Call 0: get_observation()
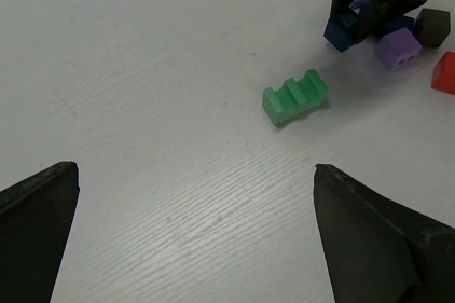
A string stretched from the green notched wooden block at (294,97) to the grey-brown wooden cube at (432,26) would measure 7 inches.
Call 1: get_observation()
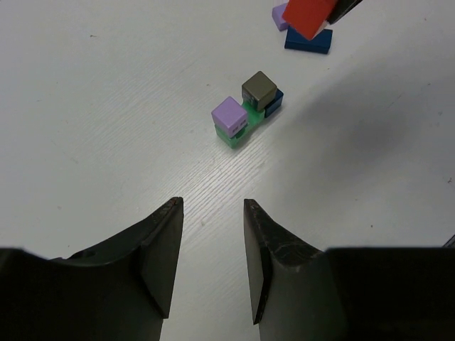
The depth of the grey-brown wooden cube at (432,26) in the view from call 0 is 17 inches.
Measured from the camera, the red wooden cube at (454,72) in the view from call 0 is 16 inches away.
